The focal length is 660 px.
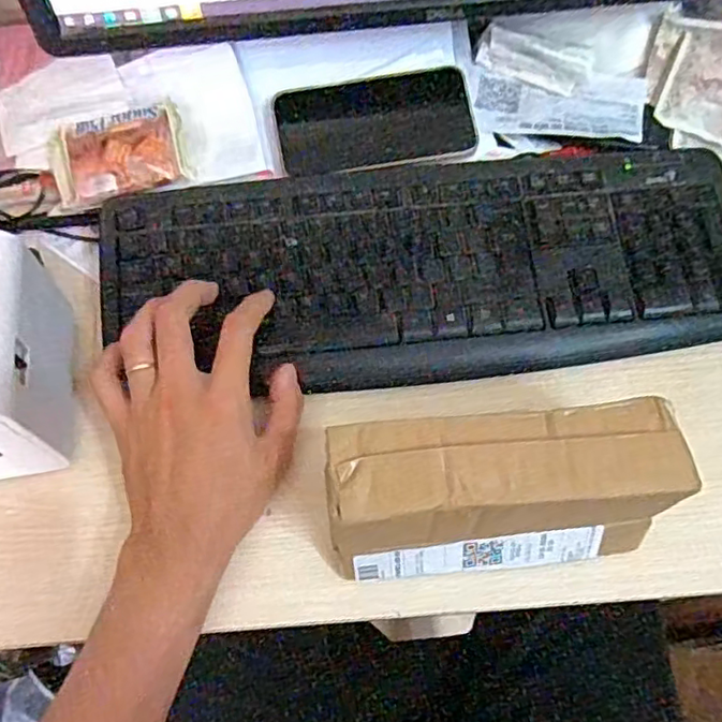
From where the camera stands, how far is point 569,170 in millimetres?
498

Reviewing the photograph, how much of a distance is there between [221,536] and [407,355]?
6.70 inches

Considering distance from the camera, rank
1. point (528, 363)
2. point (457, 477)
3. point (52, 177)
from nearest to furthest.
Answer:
point (457, 477)
point (528, 363)
point (52, 177)

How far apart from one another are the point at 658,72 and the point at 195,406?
430 mm

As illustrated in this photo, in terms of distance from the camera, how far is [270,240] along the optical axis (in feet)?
1.536

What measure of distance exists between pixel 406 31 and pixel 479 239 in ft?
0.588

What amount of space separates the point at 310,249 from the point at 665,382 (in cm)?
26.5

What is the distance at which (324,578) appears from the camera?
0.408 metres

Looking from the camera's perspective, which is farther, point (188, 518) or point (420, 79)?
point (420, 79)

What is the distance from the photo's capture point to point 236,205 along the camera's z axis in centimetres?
48.0

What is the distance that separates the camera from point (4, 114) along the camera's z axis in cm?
51.7

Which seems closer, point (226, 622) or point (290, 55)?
point (226, 622)

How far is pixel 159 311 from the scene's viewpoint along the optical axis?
0.393 meters

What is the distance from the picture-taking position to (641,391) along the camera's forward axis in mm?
465

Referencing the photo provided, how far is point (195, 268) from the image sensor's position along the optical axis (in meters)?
0.454

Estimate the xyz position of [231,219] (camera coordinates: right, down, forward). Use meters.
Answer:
(-0.091, -0.098, 0.474)

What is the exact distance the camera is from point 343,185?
48.9 cm

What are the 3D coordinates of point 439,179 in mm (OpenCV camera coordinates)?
(56, -129, 488)

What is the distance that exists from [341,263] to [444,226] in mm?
77

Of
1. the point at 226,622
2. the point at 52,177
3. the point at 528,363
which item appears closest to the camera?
the point at 226,622

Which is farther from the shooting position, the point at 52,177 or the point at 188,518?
the point at 52,177

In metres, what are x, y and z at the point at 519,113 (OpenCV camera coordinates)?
(0.121, -0.188, 0.526)

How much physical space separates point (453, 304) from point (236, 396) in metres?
0.163
